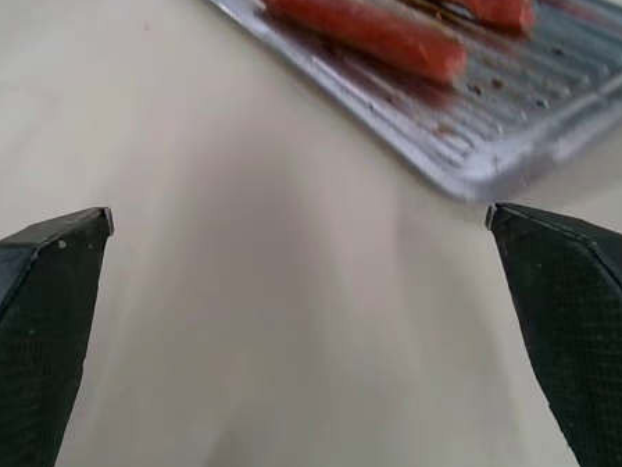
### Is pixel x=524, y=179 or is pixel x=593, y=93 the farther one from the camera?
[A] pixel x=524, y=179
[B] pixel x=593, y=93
B

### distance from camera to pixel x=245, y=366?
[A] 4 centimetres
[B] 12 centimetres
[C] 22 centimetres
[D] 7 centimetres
B

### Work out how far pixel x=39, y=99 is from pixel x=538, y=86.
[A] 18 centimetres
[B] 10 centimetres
A

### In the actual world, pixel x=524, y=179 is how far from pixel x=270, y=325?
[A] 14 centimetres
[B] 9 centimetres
B

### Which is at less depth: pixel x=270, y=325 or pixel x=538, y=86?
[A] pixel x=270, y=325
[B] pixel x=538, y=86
A

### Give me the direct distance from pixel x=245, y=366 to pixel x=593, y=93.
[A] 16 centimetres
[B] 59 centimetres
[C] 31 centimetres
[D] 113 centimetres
A

